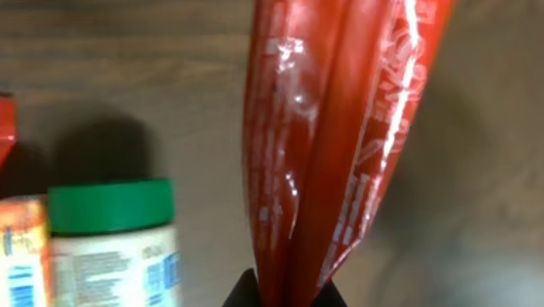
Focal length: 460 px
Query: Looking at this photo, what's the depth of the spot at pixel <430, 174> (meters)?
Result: 0.413 m
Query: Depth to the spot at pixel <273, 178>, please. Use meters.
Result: 0.076 m
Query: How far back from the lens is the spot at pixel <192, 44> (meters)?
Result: 0.317 m
